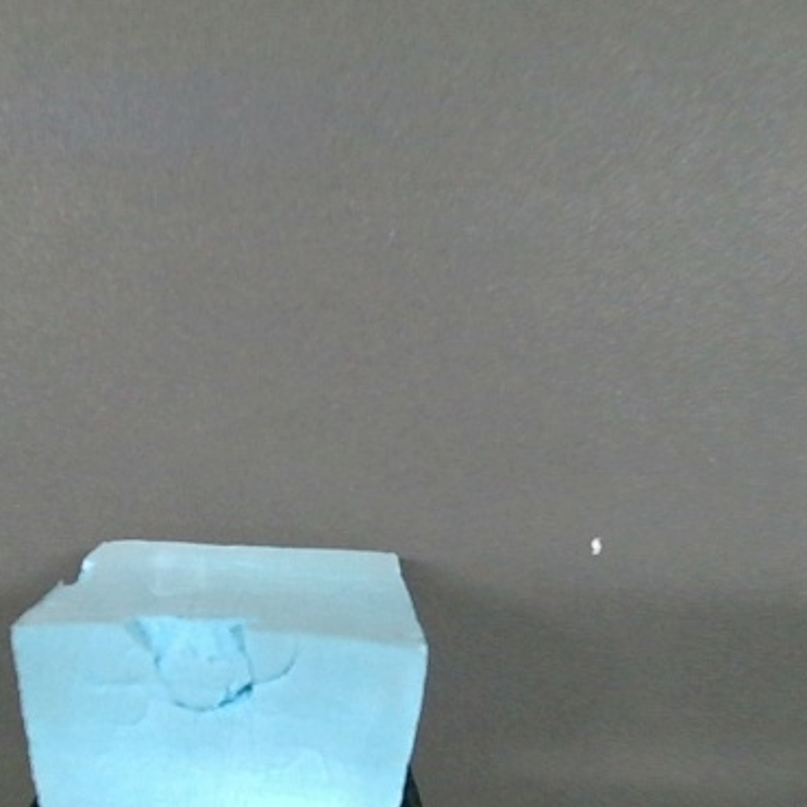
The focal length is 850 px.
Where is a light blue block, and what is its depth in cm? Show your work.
Pixel: (220, 697)
Opposite edges: (32, 757), (406, 774)
Size in the image = sqrt((406 - 32)^2 + (774 - 757)^2) = 374 px
Actual size ≈ 5.5 cm
Depth = focal length * actual size / size in the image = 850 * 5.5 / 374 = 12.5 cm
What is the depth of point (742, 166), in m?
0.174
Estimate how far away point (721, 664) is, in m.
0.187
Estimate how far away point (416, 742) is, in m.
0.192
